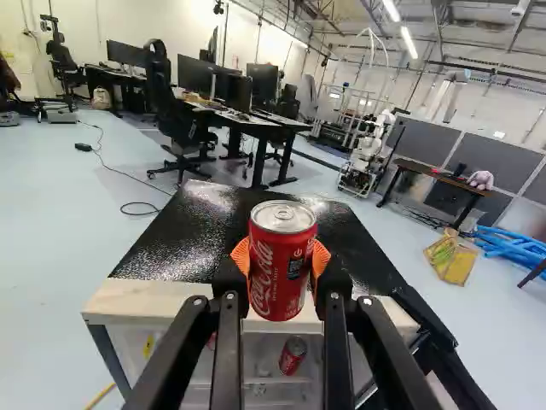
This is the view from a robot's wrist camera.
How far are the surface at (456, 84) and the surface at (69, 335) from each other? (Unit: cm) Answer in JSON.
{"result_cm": 433.5}
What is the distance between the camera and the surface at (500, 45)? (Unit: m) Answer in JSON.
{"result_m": 5.027}
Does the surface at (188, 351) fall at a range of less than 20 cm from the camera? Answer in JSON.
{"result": true}
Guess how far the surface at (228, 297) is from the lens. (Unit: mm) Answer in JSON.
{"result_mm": 124}
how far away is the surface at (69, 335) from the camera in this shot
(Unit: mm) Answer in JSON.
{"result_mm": 827}
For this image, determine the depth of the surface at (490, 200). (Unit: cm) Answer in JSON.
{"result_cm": 259.7}
